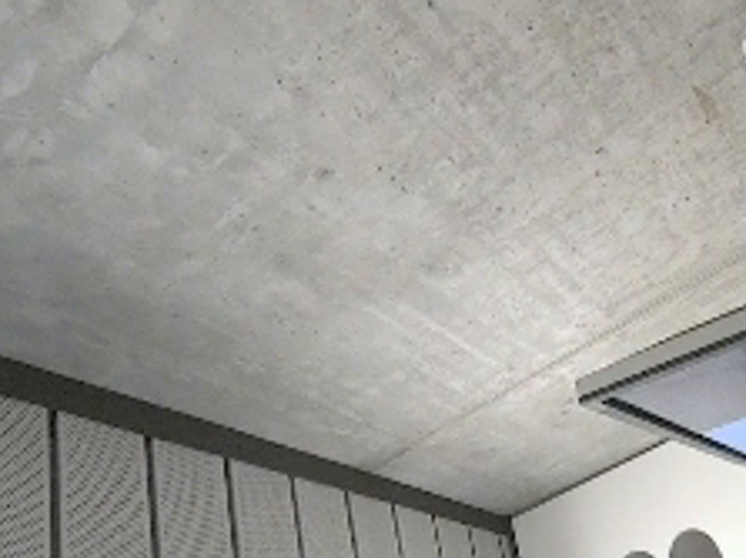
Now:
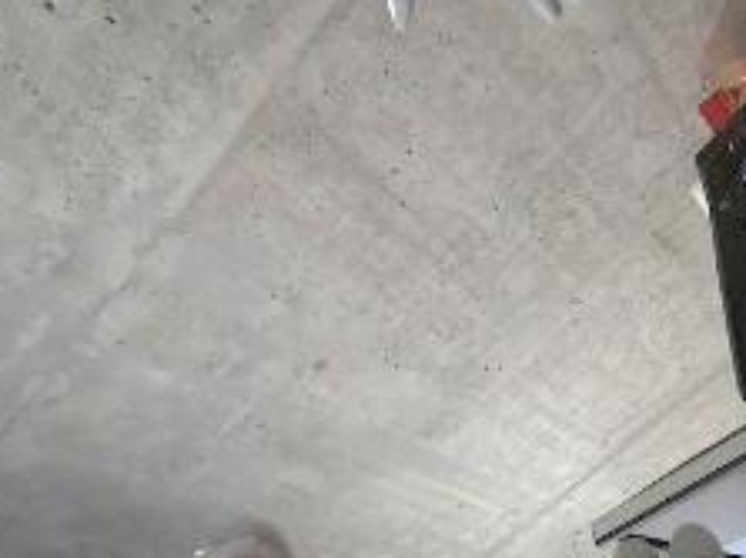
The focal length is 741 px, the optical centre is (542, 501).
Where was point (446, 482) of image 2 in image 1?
[443, 325]
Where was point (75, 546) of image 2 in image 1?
[56, 323]
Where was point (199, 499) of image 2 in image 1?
[186, 296]
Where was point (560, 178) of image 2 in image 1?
[604, 6]
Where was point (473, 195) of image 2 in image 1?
[507, 8]
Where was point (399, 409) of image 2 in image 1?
[403, 237]
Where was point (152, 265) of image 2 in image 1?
[150, 24]
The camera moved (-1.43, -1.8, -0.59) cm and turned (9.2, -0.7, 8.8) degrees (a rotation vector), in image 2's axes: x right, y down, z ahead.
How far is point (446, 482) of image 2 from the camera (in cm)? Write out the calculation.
Same point in image 1: (443, 325)
Lens distortion: small, but non-square pixels can throw off triangulation
Depth ≈ 170.4 cm
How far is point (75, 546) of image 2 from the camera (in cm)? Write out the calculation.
Same point in image 1: (56, 323)
Lens distortion: small, but non-square pixels can throw off triangulation
Depth ≈ 141.0 cm
